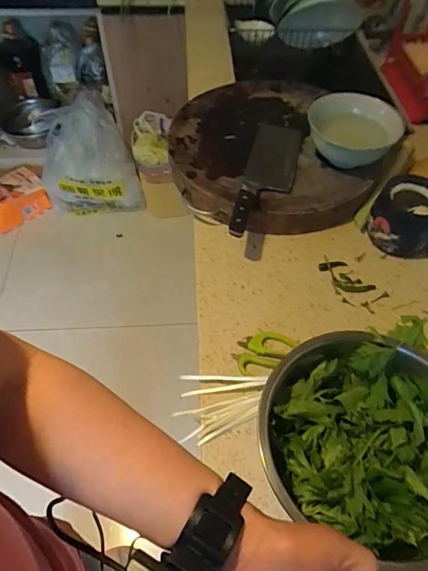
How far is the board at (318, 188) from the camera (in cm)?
79.0
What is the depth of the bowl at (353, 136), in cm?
73.0
